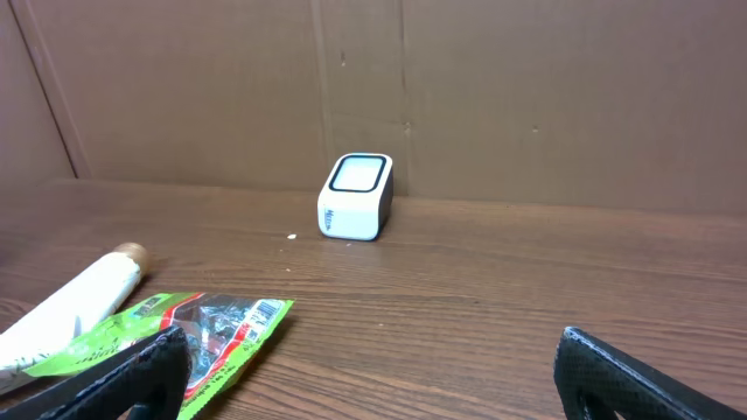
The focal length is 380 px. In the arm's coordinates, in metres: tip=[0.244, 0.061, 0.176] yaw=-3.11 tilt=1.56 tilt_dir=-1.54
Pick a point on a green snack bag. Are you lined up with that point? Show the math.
Green snack bag: pixel (227, 322)
Where the gripper would land if lowered vertically: below the picture
Offset right in the picture ≈ -0.147 m
Offset up in the picture ≈ 0.201 m
Picture right, in the arm's axes = (cos(yaw), sin(yaw)) = (cos(-3.11), sin(-3.11)) = (-1.000, -0.032)
Picture up, in the arm's axes = (-sin(yaw), cos(yaw)) = (0.032, -1.000)
Move = offset right · picture right + offset up · picture up = -0.147 · (-1.000, -0.032) + 0.201 · (0.032, -1.000) = (0.153, -0.196) m
Target = tip + move = (0.244, 0.061) + (0.153, -0.196) = (0.397, -0.135) m
Length of the move = √(0.153² + (-0.196)²) = 0.249 m
Lined up (within 0.02 m)? 0.249 ≥ 0.02, so no
